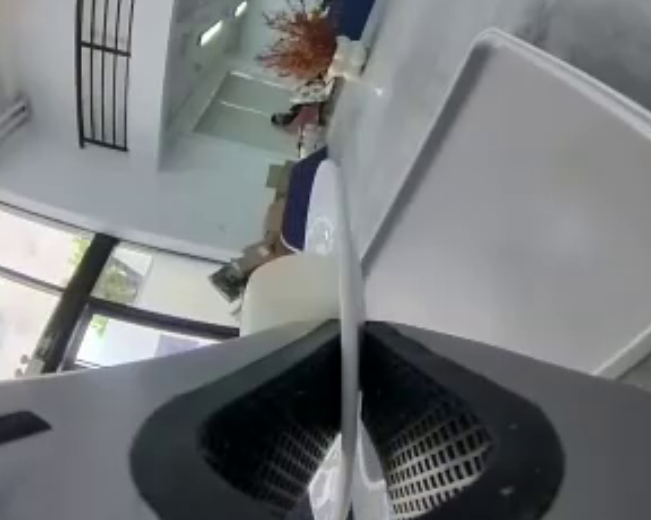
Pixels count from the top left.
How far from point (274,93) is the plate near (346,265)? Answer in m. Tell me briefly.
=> Estimated: 6.7 m.
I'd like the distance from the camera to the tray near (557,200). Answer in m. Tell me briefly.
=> The tray near (557,200) sits about 0.2 m away.
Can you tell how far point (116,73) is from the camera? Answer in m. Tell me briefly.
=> Somewhere near 3.7 m.
